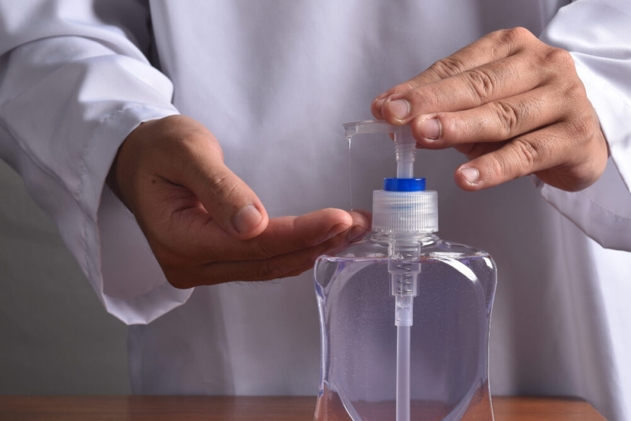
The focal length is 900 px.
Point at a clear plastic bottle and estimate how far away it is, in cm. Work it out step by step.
Position in the image: (406, 317)
Edges: (393, 129), (403, 420)
Apparent span = √((403 - 393)² + (420 - 129)²) = 291 px
Physical span ≈ 15.3 cm
Depth = focal length · physical span / apparent span = 900 · 15.3 / 291 = 47.3 cm
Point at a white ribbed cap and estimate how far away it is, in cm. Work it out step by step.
Position in the image: (405, 211)
Edges: (372, 211), (437, 212)
Apparent span = √((437 - 372)² + (212 - 211)²) = 65 px
Physical span ≈ 3.2 cm
Depth = focal length · physical span / apparent span = 900 · 3.2 / 65 = 44.3 cm
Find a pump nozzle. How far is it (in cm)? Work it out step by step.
Position in the image: (399, 142)
Edges: (345, 122), (413, 159)
Apparent span = √((413 - 345)² + (159 - 122)²) = 77 px
Physical span ≈ 3.8 cm
Depth = focal length · physical span / apparent span = 900 · 3.8 / 77 = 44.4 cm
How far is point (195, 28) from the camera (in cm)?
58.3
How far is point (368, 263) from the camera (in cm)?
47.0
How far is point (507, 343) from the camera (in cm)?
57.5
